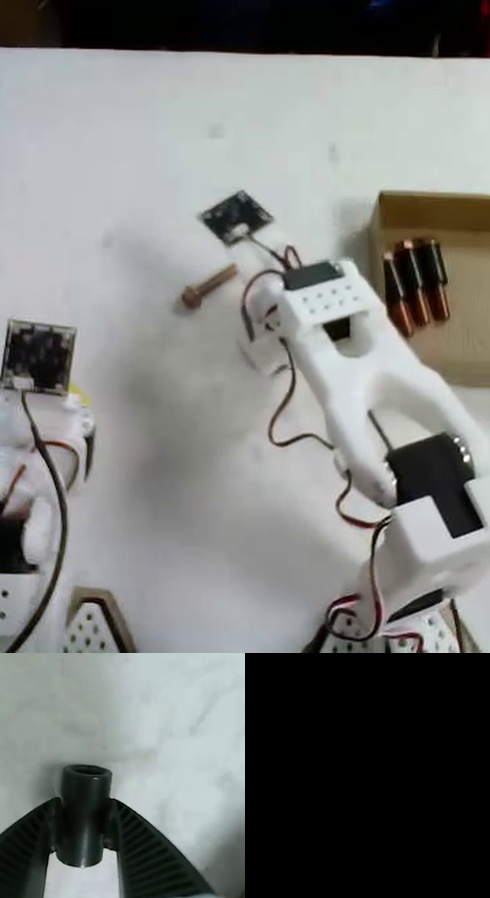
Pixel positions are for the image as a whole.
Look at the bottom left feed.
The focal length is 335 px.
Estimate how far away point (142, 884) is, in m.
0.084
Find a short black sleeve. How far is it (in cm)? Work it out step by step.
Location: (85, 822)
Edges: (74, 865), (90, 765)
Apparent size = √((90 - 74)² + (865 - 765)²) = 101 px
Actual size ≈ 3.9 cm
Depth = focal length × actual size / apparent size = 335 × 3.9 / 101 = 12.9 cm
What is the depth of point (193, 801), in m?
0.153
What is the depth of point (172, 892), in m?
0.081
